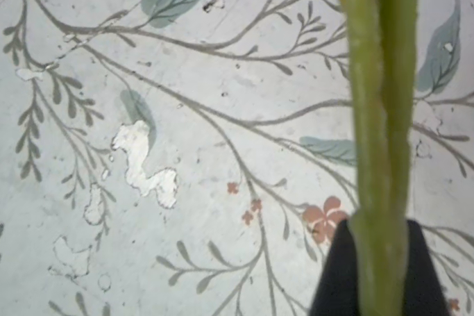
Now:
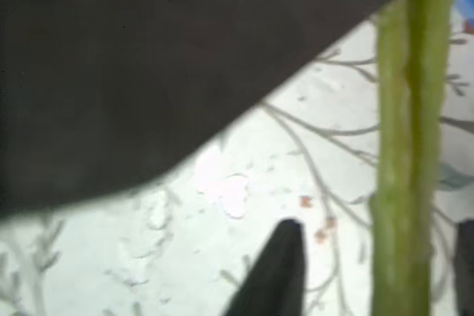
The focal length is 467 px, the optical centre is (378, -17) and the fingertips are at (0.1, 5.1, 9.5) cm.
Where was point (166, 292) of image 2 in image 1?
[106, 280]
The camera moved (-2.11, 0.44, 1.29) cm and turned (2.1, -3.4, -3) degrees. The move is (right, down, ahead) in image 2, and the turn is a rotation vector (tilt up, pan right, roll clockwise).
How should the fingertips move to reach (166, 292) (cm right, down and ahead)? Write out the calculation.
In image 1: (106, 280)
Lens distortion: small
Without the rotation = (106, 280) rotated by (-2.1, 3.4, 3) degrees = (121, 280)
Disparity in x = 121 − 166 = -45 px
Pixels from centre = 121 − 378 = -257 px
Depth = (focal length × move right − pixels from centre × move ahead) / disparity = (467 × (-2.11) − (-257) × 1.29) / (-45) = (-985.37 − (-331.53)) / (-45) = -653.84 / (-45) = 14.5 cm
Right of the camera ≈ -6.6 cm
Down from the camera ≈ 9.0 cm
From the fingertips = (right, down, depth) − fingertips = (-6.6, 9.0, 14.5) − (0.1, 5.1, 9.5) = (-6.7, 3.9, 5.0) cm
If I closed now, would that point be between the fingertips? no
